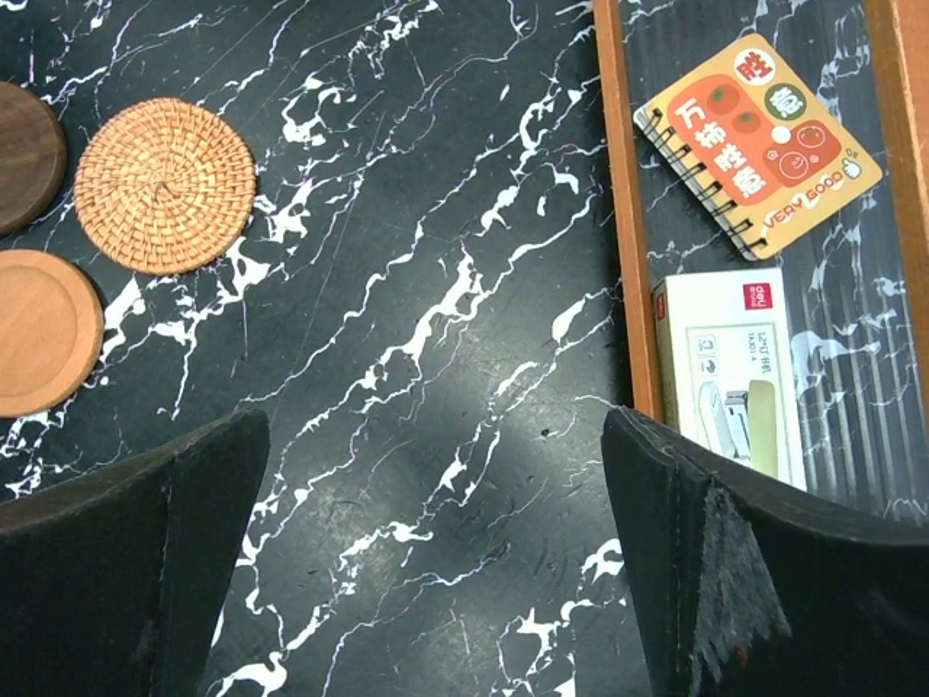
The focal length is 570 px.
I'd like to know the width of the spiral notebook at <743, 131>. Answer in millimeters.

103 mm.

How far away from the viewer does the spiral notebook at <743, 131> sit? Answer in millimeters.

296 mm.

